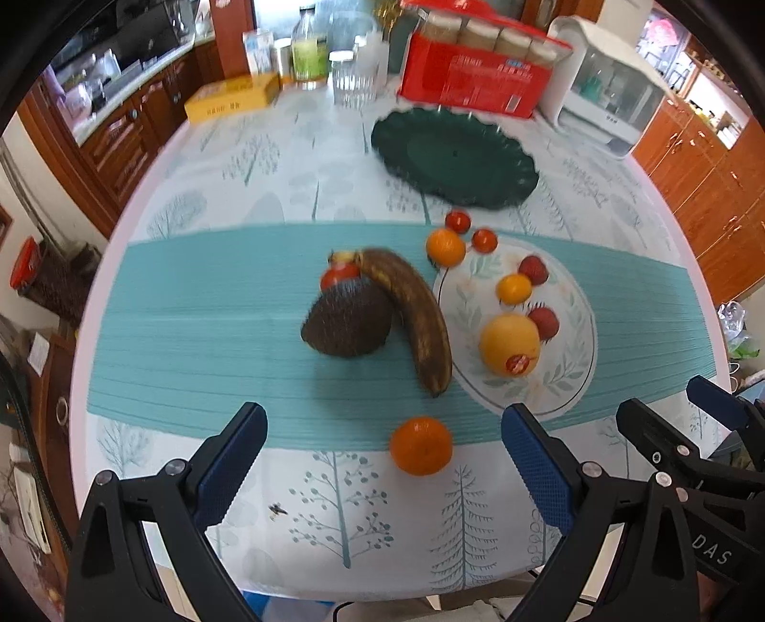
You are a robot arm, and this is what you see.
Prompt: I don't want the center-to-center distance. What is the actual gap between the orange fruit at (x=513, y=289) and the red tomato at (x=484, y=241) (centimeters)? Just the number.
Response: 3.7

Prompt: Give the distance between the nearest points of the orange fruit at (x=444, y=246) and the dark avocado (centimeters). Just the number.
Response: 7.6

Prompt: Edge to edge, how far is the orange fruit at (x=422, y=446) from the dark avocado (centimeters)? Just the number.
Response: 5.8

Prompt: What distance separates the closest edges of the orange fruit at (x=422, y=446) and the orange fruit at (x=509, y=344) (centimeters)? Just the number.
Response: 6.4

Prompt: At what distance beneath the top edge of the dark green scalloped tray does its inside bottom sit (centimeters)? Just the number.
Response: 1.8

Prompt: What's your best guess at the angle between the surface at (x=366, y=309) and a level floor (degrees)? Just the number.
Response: 27

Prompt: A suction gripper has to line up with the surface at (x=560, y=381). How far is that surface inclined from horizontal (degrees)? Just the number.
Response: 0

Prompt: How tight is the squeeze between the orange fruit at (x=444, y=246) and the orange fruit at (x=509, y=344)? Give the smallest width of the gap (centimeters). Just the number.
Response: 7.0

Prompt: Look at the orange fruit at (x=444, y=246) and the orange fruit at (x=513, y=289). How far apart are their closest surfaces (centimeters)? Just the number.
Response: 4.3

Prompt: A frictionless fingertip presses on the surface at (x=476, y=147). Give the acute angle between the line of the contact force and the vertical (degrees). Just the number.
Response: 4

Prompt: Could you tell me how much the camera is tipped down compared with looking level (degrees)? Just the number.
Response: 65

